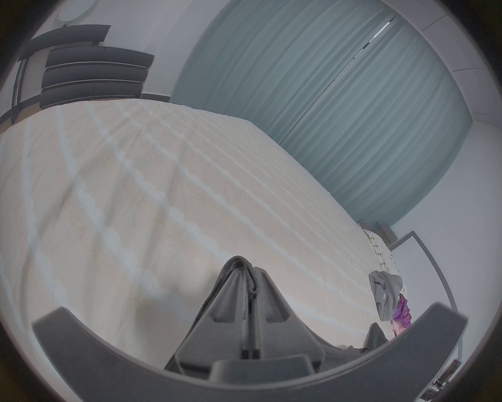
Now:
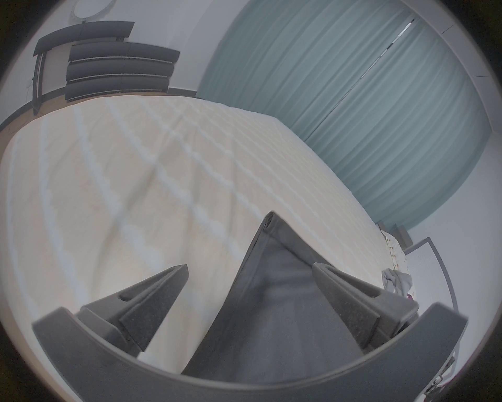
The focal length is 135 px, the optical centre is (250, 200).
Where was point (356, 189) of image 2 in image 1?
[336, 189]
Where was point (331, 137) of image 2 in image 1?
[307, 139]
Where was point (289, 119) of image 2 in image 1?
[264, 122]
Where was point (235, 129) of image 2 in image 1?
[192, 131]
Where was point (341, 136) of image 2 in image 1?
[317, 137]
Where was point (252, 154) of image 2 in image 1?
[207, 157]
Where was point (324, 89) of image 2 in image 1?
[299, 90]
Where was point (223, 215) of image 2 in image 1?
[143, 239]
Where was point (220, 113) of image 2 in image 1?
[178, 115]
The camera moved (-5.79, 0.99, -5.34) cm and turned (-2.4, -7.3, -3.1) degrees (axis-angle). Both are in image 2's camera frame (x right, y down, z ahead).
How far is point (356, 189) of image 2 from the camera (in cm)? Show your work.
Same point in image 1: (336, 189)
Lens distortion: too large to triangulate
Depth ≈ 122.0 cm
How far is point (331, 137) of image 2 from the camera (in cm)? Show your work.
Same point in image 1: (307, 139)
Lens distortion: too large to triangulate
Depth ≈ 114.2 cm
